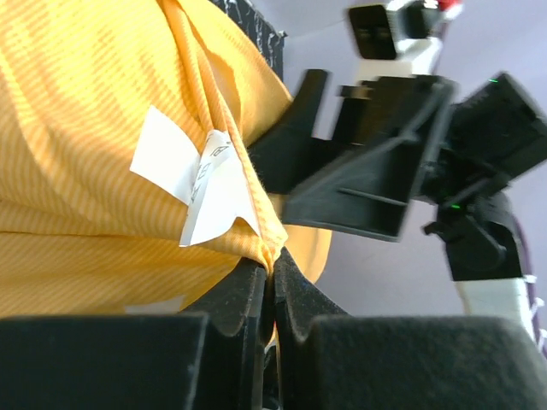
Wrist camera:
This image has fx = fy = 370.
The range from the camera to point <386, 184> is 8.8 in.
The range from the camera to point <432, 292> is 29.9 in.
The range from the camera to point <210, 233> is 4.6 in.
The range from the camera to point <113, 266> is 5.8 in.
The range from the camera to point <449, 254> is 12.5 in.
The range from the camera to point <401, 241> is 31.4 in.
